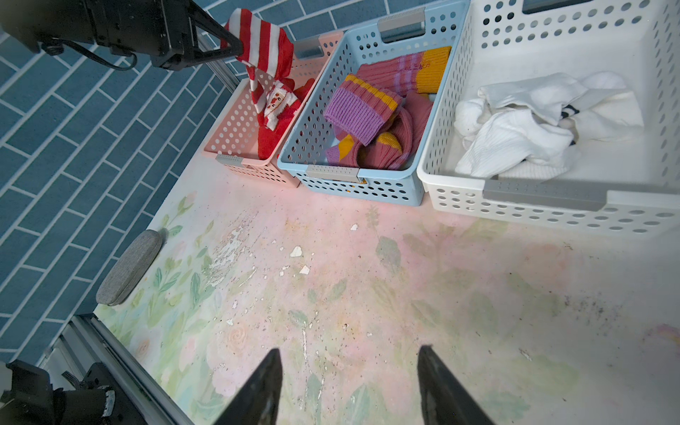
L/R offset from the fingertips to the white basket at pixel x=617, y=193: Right by 0.202 m
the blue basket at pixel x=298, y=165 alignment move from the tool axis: Left by 0.064 m / up by 0.002 m
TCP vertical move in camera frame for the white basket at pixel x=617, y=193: Up
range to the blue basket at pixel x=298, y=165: 0.334 m
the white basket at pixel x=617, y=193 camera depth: 0.177 m
